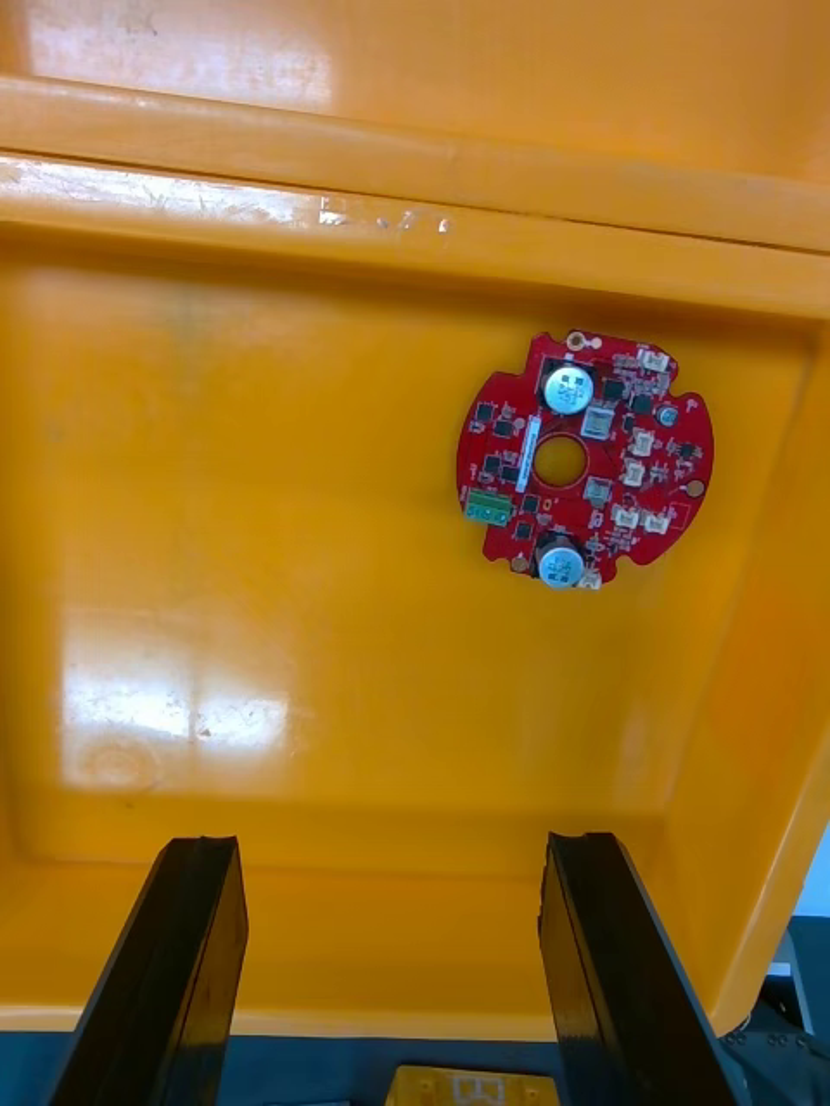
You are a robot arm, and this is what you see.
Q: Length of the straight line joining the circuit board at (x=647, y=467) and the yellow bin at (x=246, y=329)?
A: 149mm or so.
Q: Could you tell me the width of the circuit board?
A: Probably around 91mm.
